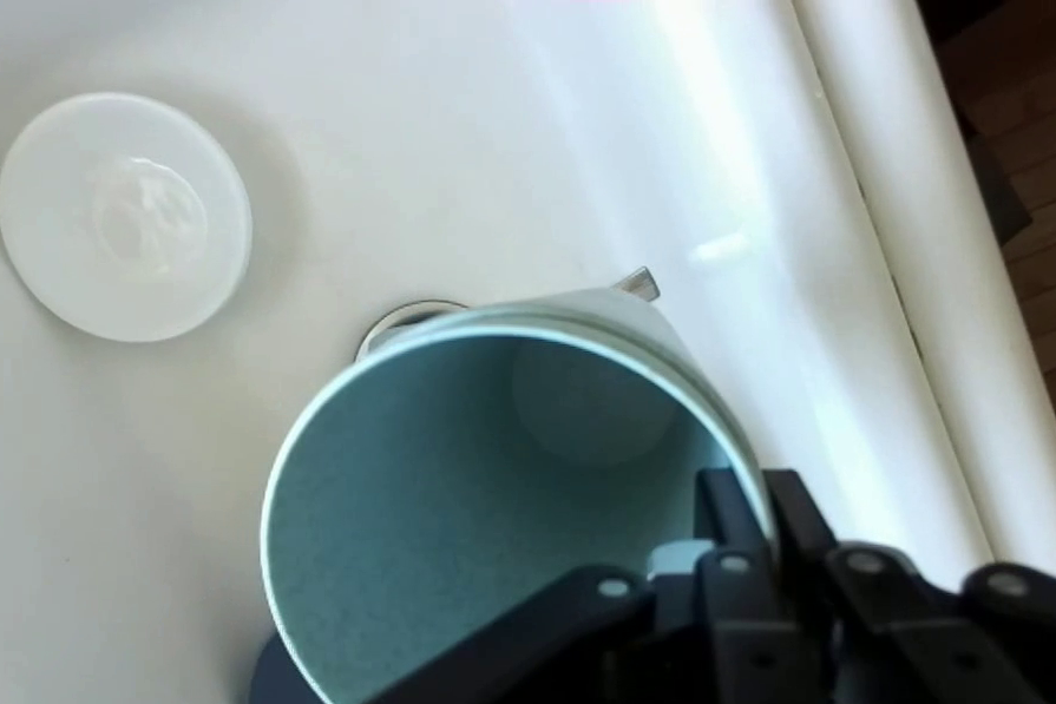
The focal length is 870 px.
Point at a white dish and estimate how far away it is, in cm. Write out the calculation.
Position in the image: (124, 216)
Edges: (124, 94), (124, 340)
Size in the image = 340 - 94 = 246 px
True size ~ 14.0 cm
Depth = focal length * true size / size in the image = 870 * 14.0 / 246 = 49.5 cm
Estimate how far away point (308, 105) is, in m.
0.512
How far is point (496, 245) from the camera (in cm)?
53.6
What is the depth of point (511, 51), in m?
0.497
